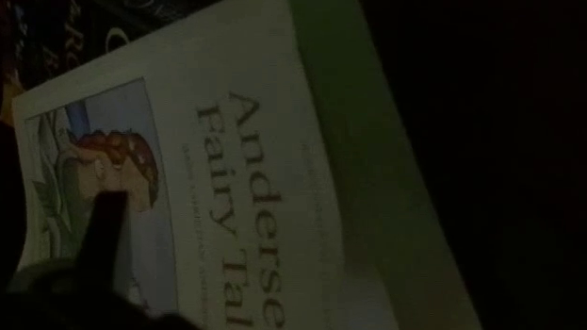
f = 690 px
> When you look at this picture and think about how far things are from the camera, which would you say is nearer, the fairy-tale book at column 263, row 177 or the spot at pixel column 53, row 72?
the fairy-tale book at column 263, row 177
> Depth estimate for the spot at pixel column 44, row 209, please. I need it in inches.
approx. 11.8 inches
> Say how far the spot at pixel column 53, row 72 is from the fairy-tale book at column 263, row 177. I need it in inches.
approx. 7.2 inches
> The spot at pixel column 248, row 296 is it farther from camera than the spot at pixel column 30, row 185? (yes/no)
no
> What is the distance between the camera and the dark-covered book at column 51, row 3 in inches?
approx. 11.8 inches
